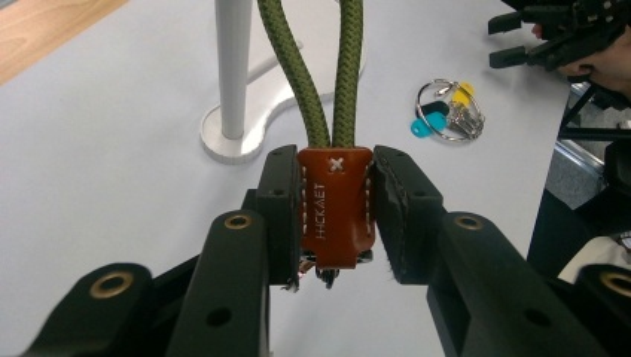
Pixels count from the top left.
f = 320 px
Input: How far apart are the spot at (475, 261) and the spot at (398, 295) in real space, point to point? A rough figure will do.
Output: roughly 0.25 m
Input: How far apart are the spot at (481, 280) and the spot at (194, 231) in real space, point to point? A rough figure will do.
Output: roughly 0.25 m
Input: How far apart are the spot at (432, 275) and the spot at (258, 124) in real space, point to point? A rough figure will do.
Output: roughly 0.26 m
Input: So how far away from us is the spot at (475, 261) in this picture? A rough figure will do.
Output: Looks like 0.06 m.
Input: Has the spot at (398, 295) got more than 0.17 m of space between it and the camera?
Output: yes
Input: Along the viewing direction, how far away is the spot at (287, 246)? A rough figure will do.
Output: I'd say 0.08 m.
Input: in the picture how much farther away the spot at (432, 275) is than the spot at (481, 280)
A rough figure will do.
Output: Around 0.02 m deeper.
